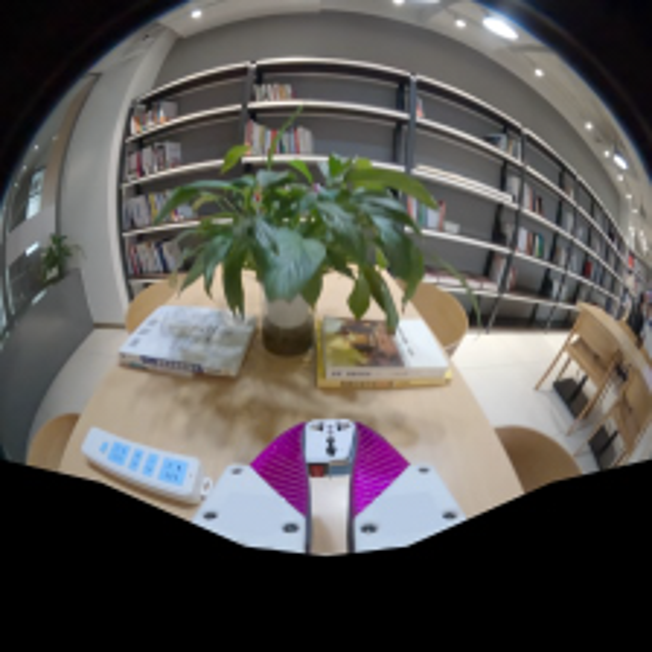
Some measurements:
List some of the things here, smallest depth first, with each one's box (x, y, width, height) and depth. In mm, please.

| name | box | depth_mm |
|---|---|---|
| wooden table | [61, 277, 463, 276] | 309 |
| yellow book | [314, 320, 140, 70] | 382 |
| white book | [119, 306, 137, 72] | 408 |
| white book | [320, 317, 131, 64] | 417 |
| wooden chair | [125, 279, 50, 53] | 741 |
| wooden chair | [410, 282, 59, 76] | 821 |

